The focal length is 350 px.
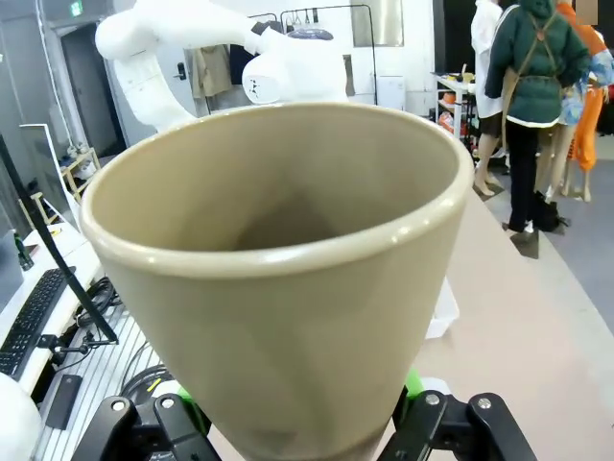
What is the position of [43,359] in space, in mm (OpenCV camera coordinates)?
(-654, 288, 654)

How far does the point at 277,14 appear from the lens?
3.167 meters

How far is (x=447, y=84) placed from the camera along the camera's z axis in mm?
2722

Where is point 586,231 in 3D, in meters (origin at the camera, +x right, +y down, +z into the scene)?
(1.981, -0.079, 1.915)

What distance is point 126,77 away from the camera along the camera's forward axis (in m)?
0.656

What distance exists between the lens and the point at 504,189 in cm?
246.8

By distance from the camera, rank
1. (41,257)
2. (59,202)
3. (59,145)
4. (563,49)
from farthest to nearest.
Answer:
(59,145)
(563,49)
(41,257)
(59,202)

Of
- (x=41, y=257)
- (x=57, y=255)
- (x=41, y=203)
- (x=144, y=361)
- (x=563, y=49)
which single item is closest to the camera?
(x=57, y=255)

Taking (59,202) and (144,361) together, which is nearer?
(144,361)

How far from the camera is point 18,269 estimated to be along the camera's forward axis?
87.8 cm

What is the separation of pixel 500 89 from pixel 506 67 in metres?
0.195

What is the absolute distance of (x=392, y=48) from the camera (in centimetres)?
346.8

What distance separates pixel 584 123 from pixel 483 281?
2338 mm

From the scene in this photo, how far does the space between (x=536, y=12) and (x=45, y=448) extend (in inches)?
95.04

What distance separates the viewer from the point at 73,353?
0.738 m

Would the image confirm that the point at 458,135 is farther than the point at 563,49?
Yes

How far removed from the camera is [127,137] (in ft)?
12.407

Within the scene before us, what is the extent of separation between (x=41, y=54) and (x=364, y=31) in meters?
3.332

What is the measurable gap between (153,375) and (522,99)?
1.932 m

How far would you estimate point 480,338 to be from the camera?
1.662 feet

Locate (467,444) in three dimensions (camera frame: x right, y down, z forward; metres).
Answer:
(0.046, 0.058, 0.082)

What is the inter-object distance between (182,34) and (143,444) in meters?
0.677

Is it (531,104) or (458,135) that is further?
(458,135)
